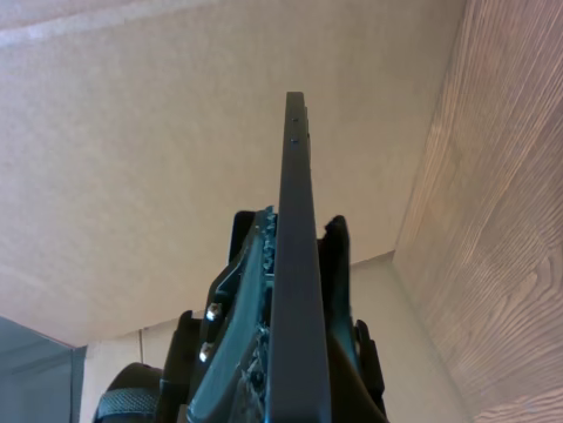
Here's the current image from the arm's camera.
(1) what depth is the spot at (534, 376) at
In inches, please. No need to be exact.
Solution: I'd say 20 in.
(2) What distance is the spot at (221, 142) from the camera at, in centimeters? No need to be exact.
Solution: 49 cm, roughly.
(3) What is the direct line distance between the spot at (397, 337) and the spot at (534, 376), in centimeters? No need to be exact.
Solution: My estimate is 39 cm.
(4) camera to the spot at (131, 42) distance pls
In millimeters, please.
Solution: Estimated at 357 mm.
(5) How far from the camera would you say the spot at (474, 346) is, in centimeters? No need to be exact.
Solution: The spot at (474, 346) sits about 66 cm away.
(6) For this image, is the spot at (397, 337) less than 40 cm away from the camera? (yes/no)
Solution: no
